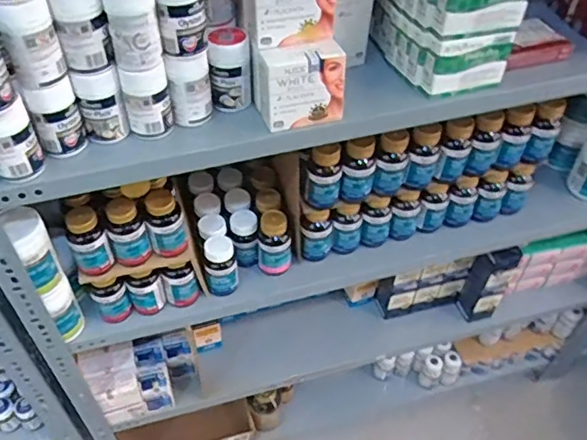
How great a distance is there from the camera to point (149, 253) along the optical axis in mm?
764

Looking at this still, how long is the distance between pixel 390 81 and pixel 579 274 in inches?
32.55

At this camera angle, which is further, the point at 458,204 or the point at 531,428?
the point at 531,428

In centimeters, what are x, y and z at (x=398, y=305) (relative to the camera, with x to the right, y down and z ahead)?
(22.8, 18.7, 118.4)

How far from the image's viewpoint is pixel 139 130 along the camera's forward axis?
624mm

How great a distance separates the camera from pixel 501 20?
0.648 metres

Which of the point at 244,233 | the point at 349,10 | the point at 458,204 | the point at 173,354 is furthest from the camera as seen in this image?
the point at 173,354

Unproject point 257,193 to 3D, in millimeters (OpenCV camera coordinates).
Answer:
(-61, -45, 895)

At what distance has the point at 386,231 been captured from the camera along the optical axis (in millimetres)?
943

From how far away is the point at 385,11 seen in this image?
747 mm

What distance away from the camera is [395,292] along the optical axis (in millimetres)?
1153

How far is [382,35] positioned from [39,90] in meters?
0.467

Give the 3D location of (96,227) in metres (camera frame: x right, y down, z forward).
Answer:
(-0.268, 0.010, 0.711)

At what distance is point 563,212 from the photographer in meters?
1.095

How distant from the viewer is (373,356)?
1213 mm

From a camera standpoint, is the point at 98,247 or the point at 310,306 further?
the point at 310,306

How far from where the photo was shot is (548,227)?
1.103 m

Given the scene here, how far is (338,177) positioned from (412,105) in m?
0.163

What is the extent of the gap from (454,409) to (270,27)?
3.950 ft

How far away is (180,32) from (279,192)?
37.5cm

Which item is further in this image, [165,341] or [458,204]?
[165,341]

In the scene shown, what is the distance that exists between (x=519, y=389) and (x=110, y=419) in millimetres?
1108

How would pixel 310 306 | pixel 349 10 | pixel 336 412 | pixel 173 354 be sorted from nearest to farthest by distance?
1. pixel 349 10
2. pixel 173 354
3. pixel 310 306
4. pixel 336 412
